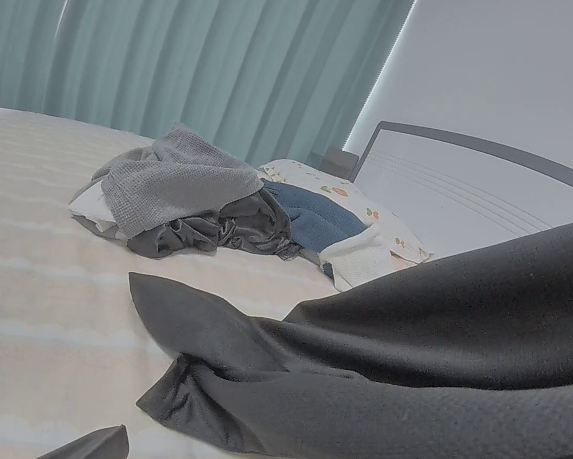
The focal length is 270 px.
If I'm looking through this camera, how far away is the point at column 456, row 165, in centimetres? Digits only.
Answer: 82.8
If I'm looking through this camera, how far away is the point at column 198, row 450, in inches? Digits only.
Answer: 4.6
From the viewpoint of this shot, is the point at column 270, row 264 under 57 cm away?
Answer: yes
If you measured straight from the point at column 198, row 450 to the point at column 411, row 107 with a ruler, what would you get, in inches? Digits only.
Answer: 54.8
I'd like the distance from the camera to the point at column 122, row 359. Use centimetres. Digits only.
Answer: 15.0
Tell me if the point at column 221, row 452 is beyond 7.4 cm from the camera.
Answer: yes
